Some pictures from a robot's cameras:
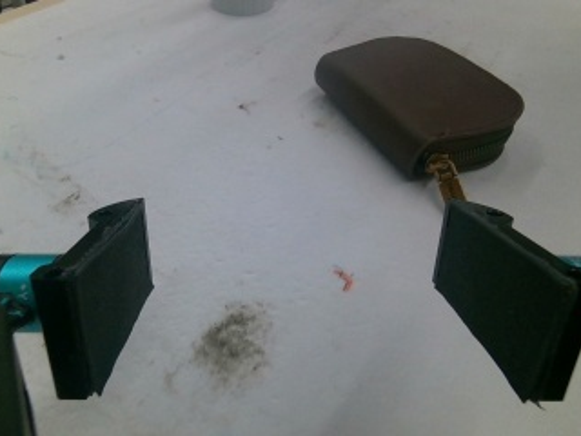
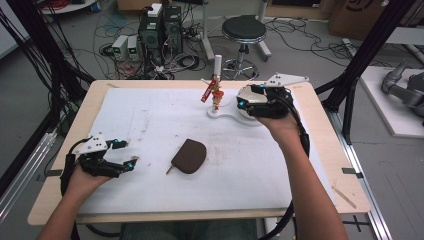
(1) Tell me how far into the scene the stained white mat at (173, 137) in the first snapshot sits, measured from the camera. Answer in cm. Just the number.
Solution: 23.2
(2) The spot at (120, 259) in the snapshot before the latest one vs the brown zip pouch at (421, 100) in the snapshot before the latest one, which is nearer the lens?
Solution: spot at (120, 259) in the snapshot before the latest one
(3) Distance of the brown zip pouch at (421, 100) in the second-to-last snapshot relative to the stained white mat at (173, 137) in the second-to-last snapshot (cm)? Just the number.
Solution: 14.4
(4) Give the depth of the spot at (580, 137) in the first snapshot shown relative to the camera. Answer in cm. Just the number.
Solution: 26.3
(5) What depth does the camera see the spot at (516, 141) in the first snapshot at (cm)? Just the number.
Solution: 25.5
